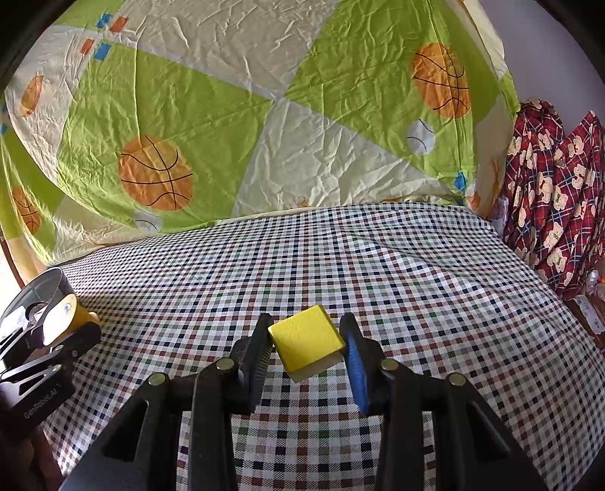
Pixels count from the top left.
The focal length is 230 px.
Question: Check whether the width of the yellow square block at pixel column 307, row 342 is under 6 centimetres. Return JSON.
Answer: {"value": true}

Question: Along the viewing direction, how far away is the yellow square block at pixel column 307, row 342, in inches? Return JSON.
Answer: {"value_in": 3.9}

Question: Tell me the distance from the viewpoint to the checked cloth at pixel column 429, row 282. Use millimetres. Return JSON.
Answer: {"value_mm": 233}

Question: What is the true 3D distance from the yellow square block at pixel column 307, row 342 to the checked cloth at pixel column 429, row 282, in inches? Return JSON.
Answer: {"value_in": 7.6}

